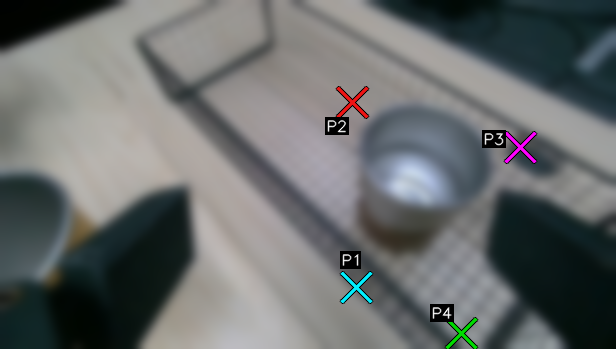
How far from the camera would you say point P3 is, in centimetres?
29.7 cm.
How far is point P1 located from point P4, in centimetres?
7.5 cm.
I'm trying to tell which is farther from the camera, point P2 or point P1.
Point P2.
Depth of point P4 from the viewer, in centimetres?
21.2 cm.
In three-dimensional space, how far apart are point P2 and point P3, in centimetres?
16.7 cm.
